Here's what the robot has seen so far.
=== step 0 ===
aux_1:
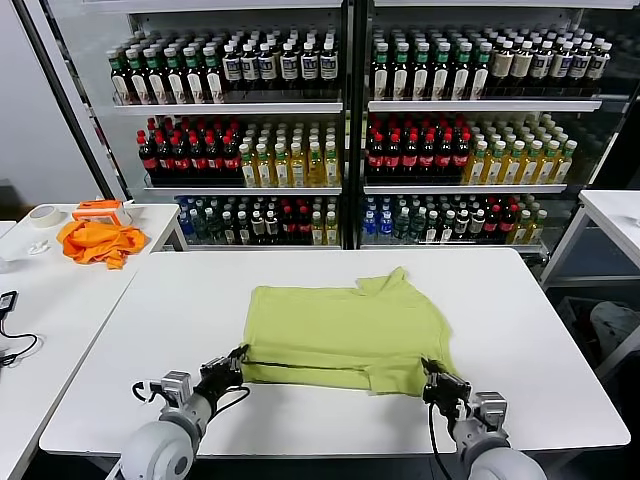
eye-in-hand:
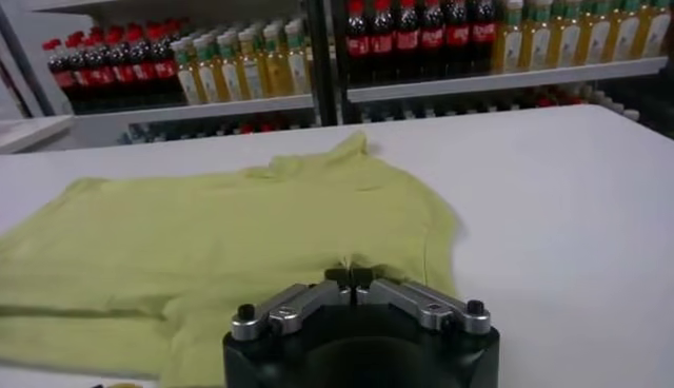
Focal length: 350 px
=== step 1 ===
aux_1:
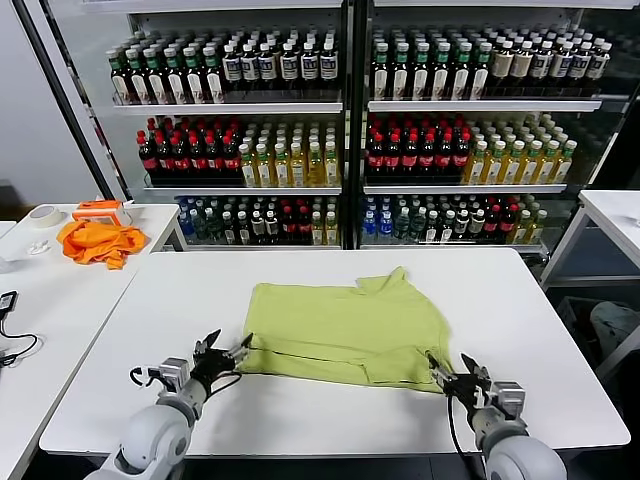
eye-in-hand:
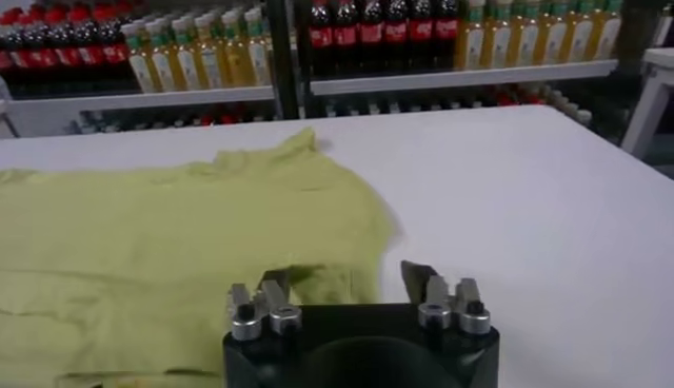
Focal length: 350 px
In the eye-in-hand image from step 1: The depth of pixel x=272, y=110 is 50.2 inches.
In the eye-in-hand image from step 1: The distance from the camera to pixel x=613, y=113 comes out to 41.2 inches.
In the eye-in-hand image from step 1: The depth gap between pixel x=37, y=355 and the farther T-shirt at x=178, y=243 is 3.8 inches.
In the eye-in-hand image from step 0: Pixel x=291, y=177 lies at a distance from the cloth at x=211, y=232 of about 5.0 inches.
